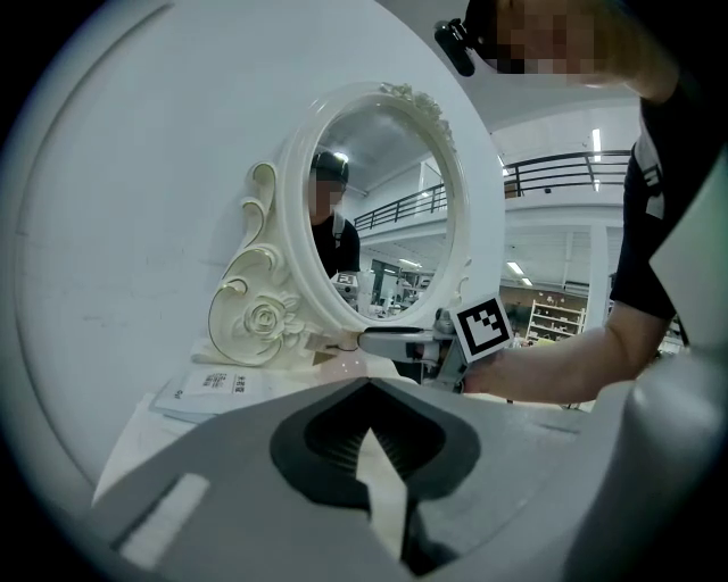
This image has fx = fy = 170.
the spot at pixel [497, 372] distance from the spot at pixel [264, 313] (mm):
324
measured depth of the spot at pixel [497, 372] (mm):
172
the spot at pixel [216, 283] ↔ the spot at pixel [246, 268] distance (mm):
49
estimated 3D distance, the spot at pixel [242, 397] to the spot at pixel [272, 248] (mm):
208
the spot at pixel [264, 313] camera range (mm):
228
